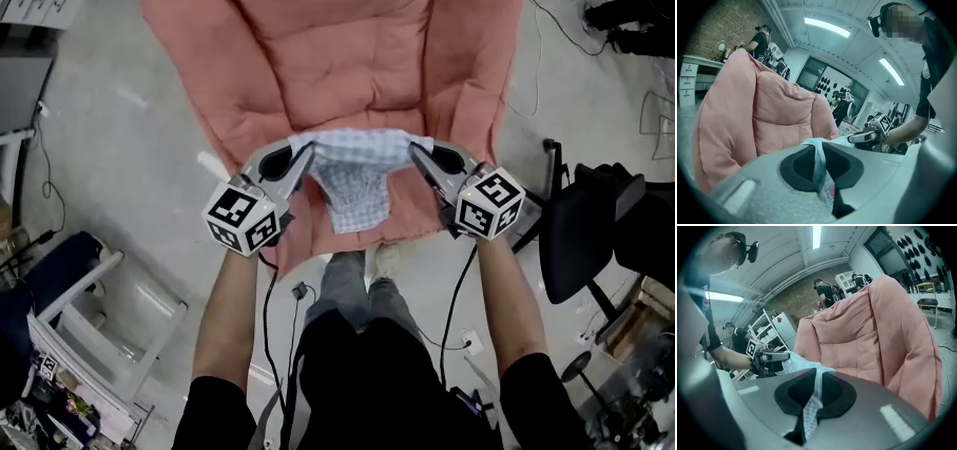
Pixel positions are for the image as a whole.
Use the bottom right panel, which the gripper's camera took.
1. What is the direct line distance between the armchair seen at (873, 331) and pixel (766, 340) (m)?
2.78 m
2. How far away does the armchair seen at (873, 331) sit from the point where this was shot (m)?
0.24 m
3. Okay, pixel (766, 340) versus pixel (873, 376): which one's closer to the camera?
pixel (873, 376)
